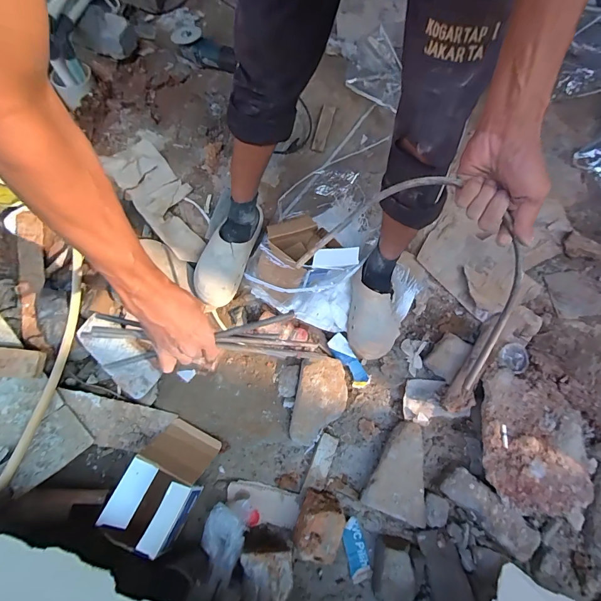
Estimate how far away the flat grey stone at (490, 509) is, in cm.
78.0
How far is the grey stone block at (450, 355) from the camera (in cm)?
90.2
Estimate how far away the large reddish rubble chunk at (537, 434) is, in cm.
82.2
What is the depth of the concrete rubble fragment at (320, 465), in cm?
81.9
